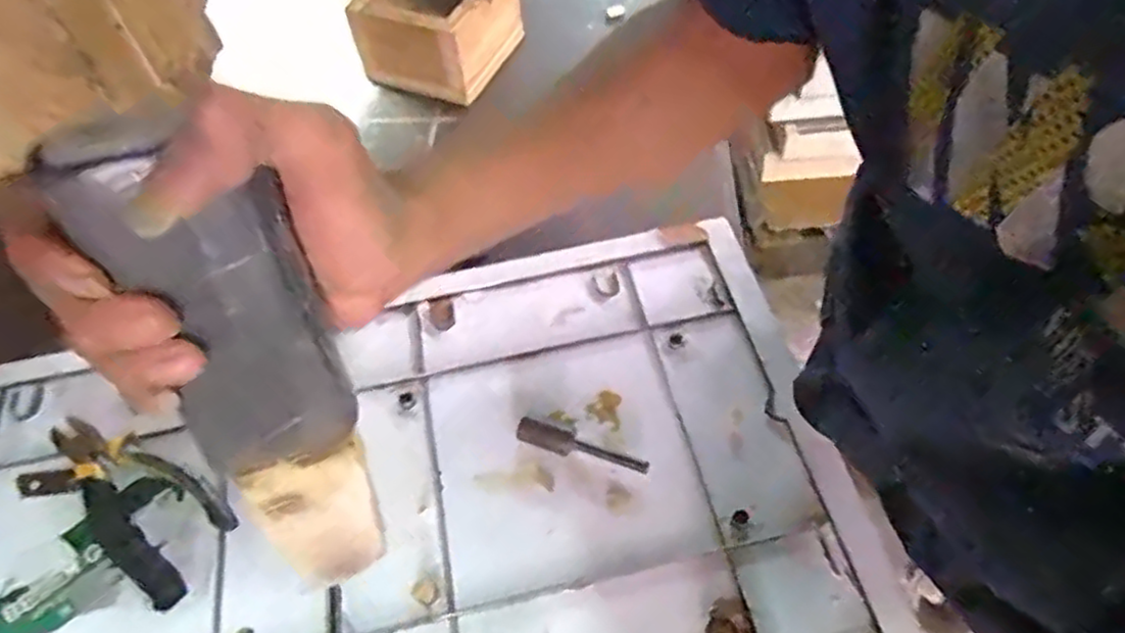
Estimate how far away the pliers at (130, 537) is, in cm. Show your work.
Edge pixels: (25, 475), (173, 606)
Real span across the view ~ 12.4 cm
Span in pixels = sqrt((173 - 25)**2 + (606 - 475)**2) = 198 px
Focal length ~ 720 px
Distance = focal length * real span / span in pixels = 720 * 12.4 / 198 = 45.1 cm
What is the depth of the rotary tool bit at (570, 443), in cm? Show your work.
Edge pixels: (517, 424), (647, 473)
Real span across the view ~ 8.6 cm
Span in pixels = sqrt((647 - 517)**2 + (473 - 424)**2) = 139 px
Distance = focal length * real span / span in pixels = 720 * 8.6 / 139 = 44.5 cm
